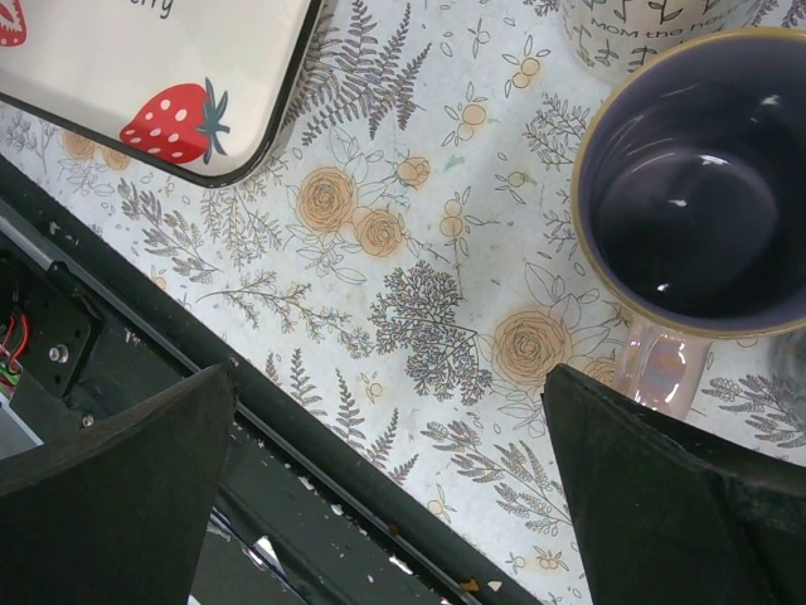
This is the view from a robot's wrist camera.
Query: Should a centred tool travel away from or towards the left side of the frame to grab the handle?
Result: Away from
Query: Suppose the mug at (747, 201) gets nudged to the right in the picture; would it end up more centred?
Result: No
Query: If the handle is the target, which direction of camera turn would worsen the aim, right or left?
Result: Left
